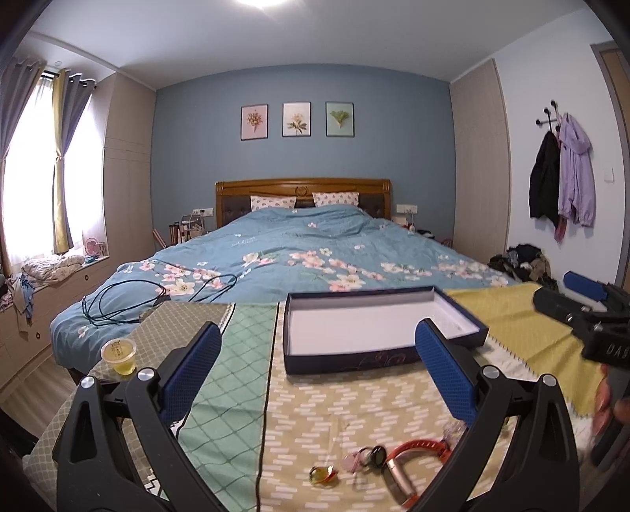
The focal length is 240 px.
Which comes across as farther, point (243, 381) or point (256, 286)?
point (256, 286)

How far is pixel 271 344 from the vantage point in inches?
13.13

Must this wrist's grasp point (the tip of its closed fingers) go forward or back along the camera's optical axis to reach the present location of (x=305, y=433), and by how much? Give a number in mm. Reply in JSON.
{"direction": "forward", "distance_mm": 53}

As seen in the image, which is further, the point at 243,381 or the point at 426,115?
the point at 426,115

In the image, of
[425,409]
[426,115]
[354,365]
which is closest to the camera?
[425,409]

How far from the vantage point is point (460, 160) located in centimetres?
231.3

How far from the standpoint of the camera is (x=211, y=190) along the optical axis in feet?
7.944

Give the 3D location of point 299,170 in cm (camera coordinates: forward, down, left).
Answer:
(241.1, -86.5, 19.3)

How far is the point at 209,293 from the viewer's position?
751mm

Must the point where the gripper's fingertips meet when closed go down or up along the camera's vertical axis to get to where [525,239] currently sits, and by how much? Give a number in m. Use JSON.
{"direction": "up", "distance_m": 0.153}

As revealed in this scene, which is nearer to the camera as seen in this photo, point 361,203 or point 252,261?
point 252,261

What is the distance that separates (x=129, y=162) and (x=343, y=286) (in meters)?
2.661

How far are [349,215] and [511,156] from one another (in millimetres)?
1634

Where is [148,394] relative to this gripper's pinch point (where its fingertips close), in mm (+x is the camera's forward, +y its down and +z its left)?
(-79, 8, 52)

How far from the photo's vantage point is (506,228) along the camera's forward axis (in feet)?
5.534

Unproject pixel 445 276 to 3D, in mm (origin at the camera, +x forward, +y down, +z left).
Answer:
(860, 88, -505)

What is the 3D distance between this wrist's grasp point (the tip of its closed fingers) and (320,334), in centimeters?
24.9

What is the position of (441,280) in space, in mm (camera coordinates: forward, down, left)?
(817, 97, -459)

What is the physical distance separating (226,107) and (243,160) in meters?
0.689

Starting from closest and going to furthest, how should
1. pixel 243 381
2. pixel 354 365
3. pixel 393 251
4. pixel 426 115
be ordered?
1. pixel 243 381
2. pixel 354 365
3. pixel 393 251
4. pixel 426 115

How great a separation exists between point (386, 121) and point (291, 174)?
1199mm

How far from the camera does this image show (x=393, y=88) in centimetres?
220.1

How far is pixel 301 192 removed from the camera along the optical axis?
2371mm

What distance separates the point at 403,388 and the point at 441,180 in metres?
2.788

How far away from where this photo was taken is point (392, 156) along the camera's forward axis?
7.878 feet

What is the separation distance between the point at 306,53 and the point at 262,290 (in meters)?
2.511

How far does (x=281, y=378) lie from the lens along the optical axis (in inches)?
10.41
